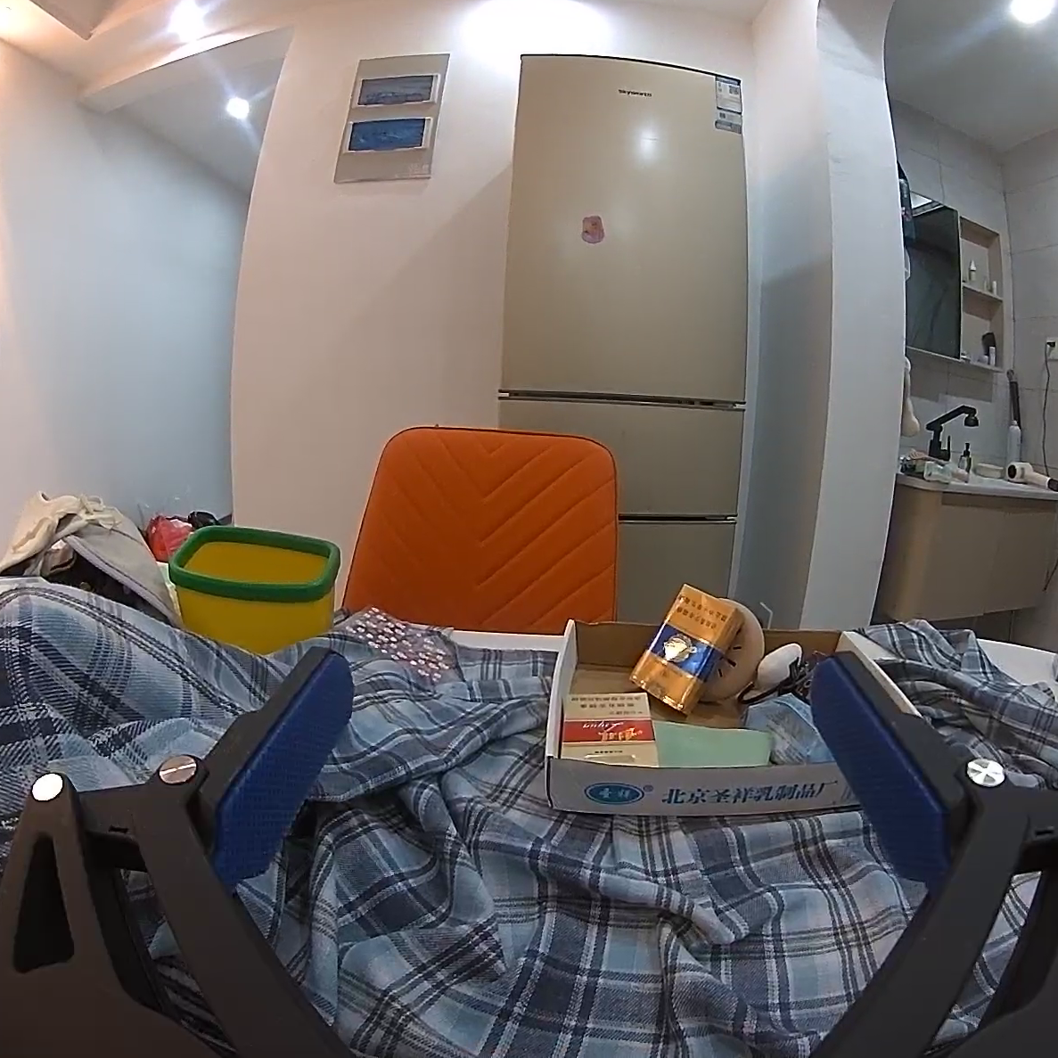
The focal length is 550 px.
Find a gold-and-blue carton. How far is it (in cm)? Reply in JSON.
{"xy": [696, 633], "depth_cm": 38.4}
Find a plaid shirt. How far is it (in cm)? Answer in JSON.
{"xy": [448, 914], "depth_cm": 18.4}
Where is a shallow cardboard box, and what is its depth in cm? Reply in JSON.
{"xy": [597, 657], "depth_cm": 43.7}
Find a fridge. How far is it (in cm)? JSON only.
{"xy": [627, 247], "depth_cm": 104.4}
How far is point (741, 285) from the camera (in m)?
1.079
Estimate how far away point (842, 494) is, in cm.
125.0
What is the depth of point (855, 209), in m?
1.133
